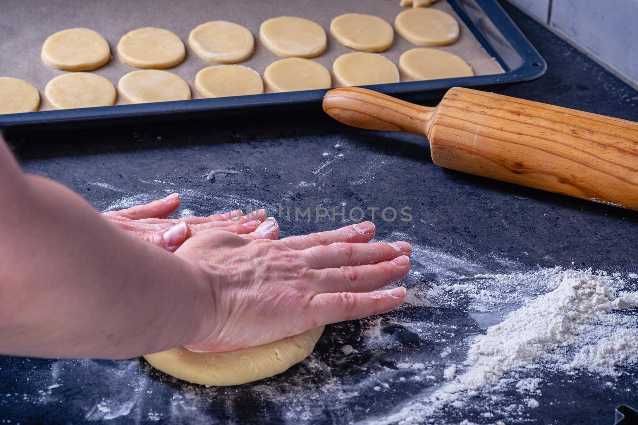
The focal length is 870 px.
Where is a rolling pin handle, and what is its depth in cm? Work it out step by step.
Position in the image: (375, 111)
Opposite edges: (324, 100), (429, 122)
Apparent span = sqrt((429 - 324)**2 + (122 - 100)**2) = 107 px
Physical span ~ 11.2 cm
Distance from the camera = focal length * physical span / apparent span = 870 * 11.2 / 107 = 91.1 cm
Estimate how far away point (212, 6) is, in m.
1.19
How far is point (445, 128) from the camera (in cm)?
86.1
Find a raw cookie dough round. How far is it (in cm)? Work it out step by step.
Position in the image: (236, 361)
Opposite edges: (152, 366), (314, 348)
Apparent span = sqrt((314 - 152)**2 + (366 - 348)**2) = 163 px
Physical span ~ 12.3 cm
Distance from the camera = focal length * physical span / apparent span = 870 * 12.3 / 163 = 65.7 cm
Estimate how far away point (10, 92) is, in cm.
97.3
